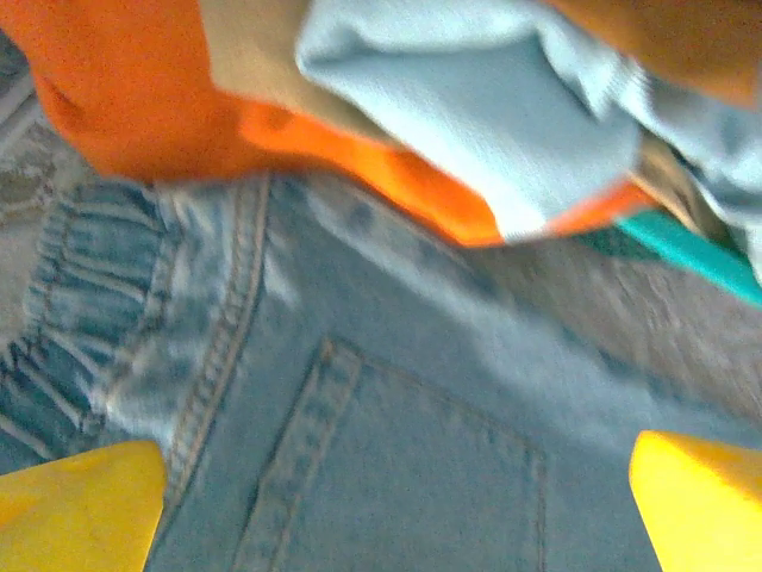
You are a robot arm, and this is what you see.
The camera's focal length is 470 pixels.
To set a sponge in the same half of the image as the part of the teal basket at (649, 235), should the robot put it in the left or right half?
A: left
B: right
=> B
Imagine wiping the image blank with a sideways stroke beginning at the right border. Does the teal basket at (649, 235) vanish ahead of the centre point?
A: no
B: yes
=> B
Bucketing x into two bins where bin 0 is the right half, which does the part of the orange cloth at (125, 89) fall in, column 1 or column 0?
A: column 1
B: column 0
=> A
